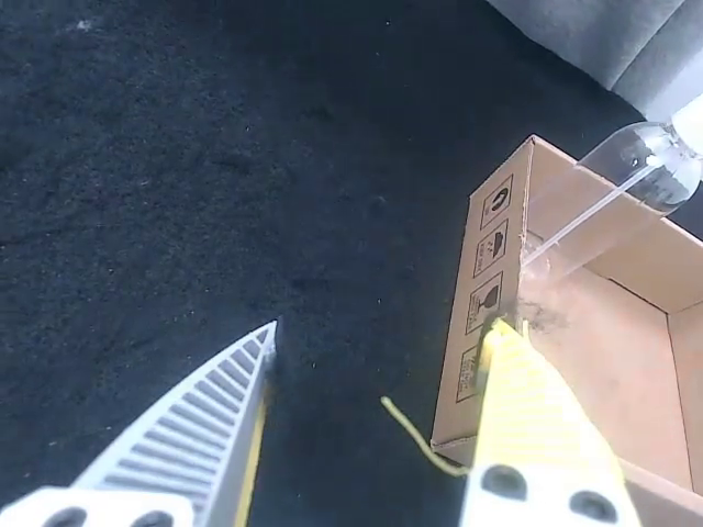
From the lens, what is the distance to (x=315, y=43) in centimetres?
30.4

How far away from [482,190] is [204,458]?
22.9 centimetres

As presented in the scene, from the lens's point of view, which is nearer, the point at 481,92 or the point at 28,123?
the point at 28,123

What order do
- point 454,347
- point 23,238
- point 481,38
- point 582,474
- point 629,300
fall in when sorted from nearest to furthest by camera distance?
point 582,474, point 23,238, point 454,347, point 629,300, point 481,38

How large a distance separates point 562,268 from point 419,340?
9.7 centimetres

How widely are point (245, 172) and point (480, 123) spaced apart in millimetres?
178

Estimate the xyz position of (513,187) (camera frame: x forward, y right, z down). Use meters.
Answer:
(0.242, 0.084, -0.033)

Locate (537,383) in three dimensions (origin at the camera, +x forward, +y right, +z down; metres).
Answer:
(0.111, 0.044, 0.028)

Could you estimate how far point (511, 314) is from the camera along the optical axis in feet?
0.62

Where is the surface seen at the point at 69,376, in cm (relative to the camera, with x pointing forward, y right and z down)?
(16.9, -9.1, 4.1)

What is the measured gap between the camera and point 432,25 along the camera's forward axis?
0.37 metres

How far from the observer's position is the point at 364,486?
189 mm

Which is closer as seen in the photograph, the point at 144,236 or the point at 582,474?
the point at 582,474

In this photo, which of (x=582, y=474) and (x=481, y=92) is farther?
(x=481, y=92)

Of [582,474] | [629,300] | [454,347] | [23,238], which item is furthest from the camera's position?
[629,300]

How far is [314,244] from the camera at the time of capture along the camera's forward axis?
234 millimetres

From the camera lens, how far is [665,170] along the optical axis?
7.88 inches

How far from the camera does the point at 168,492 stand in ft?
0.26

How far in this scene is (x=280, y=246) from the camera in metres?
0.23

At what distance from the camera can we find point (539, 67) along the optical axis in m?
0.41

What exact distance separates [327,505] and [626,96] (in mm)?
512

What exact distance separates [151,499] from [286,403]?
0.396 feet

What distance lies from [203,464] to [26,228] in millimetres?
143
